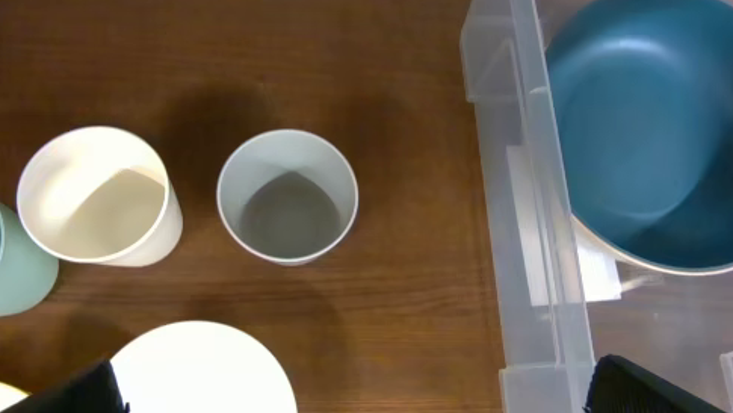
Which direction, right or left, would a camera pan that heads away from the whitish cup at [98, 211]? right
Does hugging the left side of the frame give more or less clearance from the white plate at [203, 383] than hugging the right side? less
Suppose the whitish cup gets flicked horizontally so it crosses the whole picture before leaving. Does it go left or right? right
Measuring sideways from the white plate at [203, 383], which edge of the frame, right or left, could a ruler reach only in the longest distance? right
